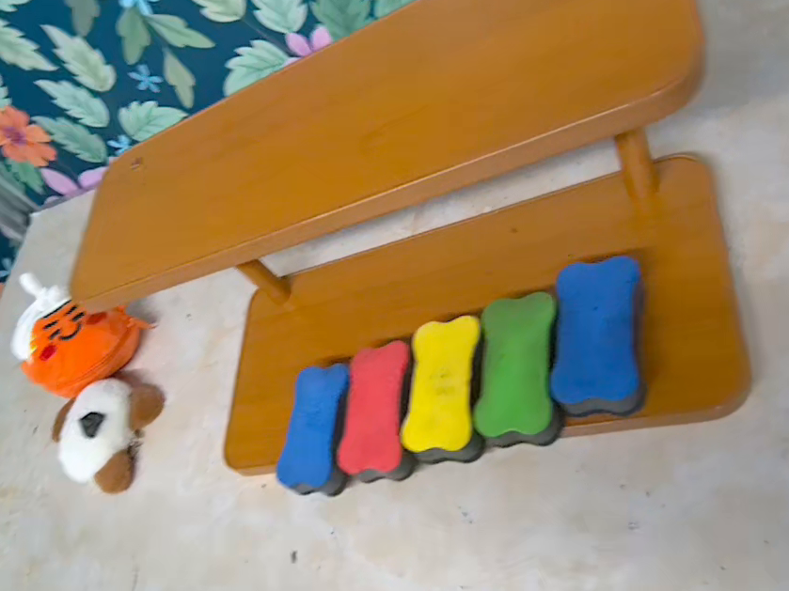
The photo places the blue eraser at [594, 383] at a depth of 27.7 cm.
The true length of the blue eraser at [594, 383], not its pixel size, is 6.9 cm.
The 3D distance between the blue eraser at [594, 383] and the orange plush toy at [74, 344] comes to 38.2 cm.
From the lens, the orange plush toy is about 49.3 cm away.
